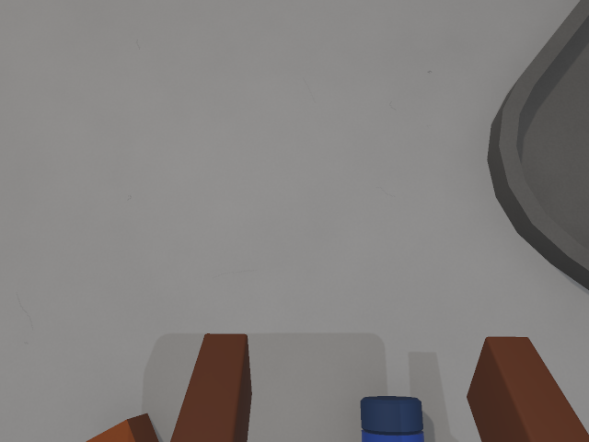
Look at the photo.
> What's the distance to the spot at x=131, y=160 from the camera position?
approximately 18.2 cm
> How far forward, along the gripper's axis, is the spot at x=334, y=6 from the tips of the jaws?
approximately 15.1 cm
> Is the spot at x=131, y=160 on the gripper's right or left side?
left
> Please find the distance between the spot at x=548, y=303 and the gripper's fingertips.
approximately 9.6 cm
